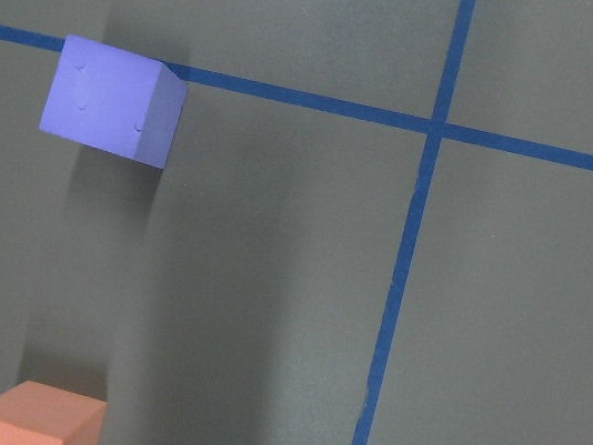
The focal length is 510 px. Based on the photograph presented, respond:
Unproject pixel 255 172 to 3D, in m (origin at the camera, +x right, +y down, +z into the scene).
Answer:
(-0.028, -0.035, 0.357)

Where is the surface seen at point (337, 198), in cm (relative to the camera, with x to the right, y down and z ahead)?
(2.8, -1.7, 35.5)

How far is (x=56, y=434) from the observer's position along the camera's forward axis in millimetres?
302

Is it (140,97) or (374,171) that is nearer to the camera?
(140,97)

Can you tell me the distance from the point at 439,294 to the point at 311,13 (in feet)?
0.698

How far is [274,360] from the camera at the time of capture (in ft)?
1.170

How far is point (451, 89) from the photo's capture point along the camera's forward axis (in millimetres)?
352

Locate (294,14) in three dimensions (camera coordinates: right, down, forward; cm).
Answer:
(-0.1, -14.4, 35.5)

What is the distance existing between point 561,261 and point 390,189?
0.124 metres

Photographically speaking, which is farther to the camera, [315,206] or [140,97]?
[315,206]

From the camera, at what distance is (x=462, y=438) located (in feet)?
1.157

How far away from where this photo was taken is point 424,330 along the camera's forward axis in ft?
1.159

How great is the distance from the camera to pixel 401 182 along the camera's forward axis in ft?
1.159

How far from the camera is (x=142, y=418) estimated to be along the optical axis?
1.181 feet

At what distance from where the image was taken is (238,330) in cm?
35.7

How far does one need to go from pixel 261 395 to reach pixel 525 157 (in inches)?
9.60

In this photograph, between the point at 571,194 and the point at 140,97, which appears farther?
the point at 571,194

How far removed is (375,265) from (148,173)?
172mm

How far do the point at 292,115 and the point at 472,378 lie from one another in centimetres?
21.8

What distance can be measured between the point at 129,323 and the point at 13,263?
94 millimetres

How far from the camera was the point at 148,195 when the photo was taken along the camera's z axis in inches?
14.13
